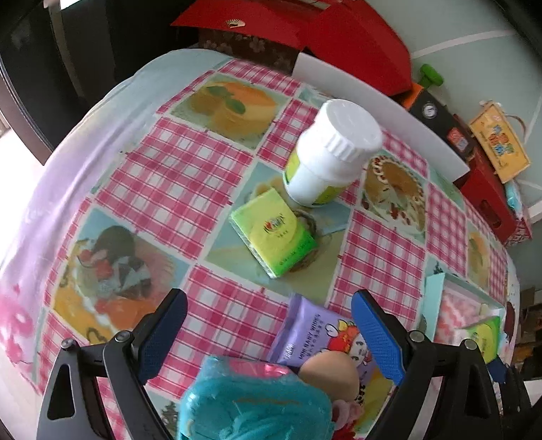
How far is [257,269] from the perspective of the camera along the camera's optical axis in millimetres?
181

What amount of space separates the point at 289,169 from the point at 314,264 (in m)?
0.09

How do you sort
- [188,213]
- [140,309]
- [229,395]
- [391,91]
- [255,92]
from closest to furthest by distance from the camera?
1. [229,395]
2. [140,309]
3. [188,213]
4. [255,92]
5. [391,91]

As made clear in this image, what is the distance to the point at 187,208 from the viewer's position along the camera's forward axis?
18.4 centimetres

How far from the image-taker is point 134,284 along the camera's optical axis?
0.488 ft

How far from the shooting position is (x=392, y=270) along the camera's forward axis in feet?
0.69

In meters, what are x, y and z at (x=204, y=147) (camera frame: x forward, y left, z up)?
(0.210, 0.069, 0.076)

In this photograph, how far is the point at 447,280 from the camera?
19.8 centimetres

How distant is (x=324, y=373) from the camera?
4.91 inches

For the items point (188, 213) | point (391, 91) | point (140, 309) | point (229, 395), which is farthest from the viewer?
point (391, 91)

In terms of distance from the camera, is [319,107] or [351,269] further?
[319,107]

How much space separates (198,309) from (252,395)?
96mm

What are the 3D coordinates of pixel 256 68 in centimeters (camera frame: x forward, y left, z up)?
(28.0, 2.2, 23.8)

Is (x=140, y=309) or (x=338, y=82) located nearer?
(x=140, y=309)

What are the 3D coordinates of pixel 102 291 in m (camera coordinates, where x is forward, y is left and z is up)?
(0.136, 0.144, -0.059)

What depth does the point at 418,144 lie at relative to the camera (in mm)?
322

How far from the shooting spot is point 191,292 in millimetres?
161

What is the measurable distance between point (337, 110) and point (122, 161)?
0.668 feet

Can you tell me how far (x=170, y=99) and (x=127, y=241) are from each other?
182 millimetres

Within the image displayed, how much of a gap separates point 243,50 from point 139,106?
0.35 meters

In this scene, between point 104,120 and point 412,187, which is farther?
point 412,187

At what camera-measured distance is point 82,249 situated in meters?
0.14

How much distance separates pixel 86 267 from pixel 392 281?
0.30m
